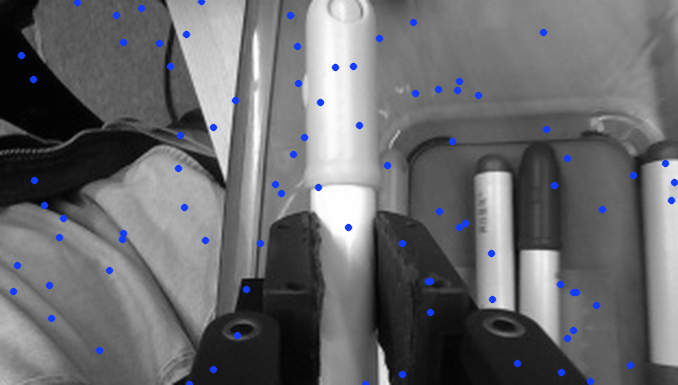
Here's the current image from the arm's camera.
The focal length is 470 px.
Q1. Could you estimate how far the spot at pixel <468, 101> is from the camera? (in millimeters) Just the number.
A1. 242

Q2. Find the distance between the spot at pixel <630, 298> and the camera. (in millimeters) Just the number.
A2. 203

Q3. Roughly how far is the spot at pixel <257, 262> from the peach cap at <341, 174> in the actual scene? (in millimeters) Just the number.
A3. 30

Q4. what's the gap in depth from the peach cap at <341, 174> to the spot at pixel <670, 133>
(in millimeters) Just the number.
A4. 117

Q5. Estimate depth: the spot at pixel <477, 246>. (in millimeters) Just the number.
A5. 207

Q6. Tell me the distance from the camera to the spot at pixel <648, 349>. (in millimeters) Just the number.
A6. 194

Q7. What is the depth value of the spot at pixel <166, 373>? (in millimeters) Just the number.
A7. 255

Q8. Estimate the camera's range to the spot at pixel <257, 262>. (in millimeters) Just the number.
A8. 107

